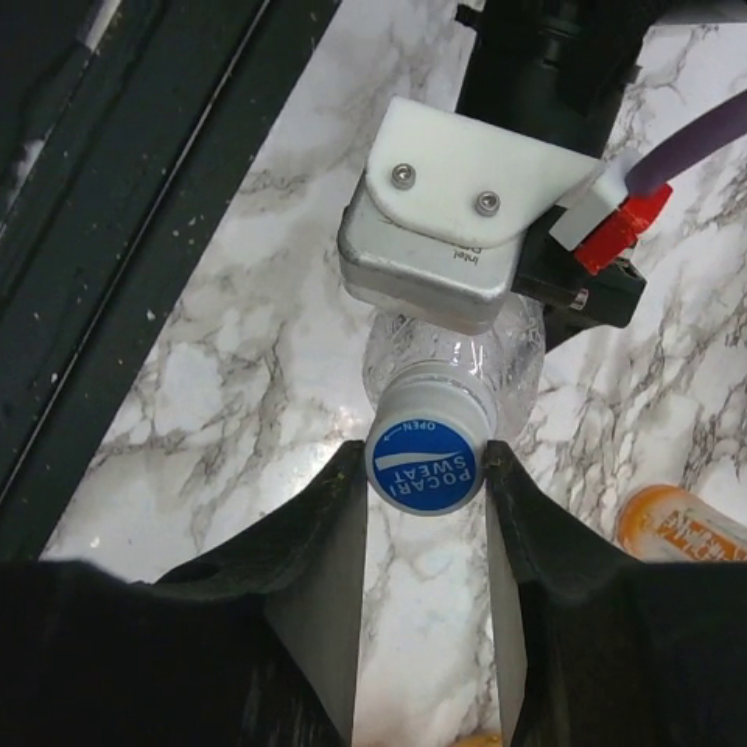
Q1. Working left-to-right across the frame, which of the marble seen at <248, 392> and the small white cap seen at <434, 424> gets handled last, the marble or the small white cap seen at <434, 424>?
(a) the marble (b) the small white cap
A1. b

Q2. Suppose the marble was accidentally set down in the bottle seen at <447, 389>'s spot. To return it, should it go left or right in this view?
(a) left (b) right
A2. a

